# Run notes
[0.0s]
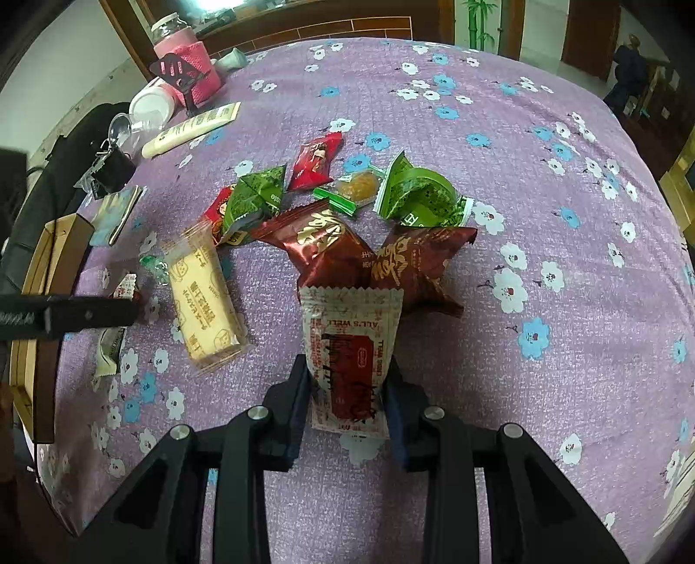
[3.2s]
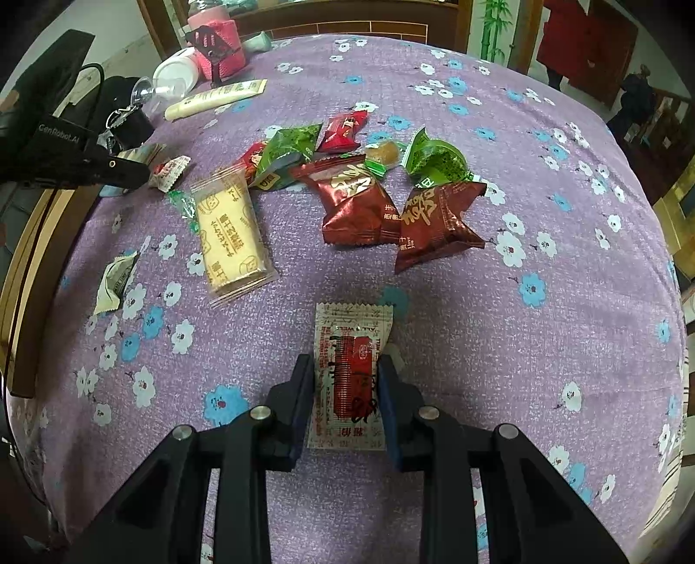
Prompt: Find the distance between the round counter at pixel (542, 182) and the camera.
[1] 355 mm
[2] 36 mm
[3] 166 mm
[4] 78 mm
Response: 3

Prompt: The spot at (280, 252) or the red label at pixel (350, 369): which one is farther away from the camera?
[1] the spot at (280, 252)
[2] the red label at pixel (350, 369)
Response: 1

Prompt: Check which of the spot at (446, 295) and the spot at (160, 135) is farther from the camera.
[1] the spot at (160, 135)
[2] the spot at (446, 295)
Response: 1

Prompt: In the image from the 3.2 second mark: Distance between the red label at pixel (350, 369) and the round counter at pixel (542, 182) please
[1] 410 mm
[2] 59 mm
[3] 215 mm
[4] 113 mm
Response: 3

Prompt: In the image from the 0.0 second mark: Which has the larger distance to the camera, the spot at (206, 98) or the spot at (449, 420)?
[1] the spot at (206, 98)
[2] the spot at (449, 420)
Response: 1

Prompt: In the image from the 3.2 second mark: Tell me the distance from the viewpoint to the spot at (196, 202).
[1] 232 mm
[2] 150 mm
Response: 2

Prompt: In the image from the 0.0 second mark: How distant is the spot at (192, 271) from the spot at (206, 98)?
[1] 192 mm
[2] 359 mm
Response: 2

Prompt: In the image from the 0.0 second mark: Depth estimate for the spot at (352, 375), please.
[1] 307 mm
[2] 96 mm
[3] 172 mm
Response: 2

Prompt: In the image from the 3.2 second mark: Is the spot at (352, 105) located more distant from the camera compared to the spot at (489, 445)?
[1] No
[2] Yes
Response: 2

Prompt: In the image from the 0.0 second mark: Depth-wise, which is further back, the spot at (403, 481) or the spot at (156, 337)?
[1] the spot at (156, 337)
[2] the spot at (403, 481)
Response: 1

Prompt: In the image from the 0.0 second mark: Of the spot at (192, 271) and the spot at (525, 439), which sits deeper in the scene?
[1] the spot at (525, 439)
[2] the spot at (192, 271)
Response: 2

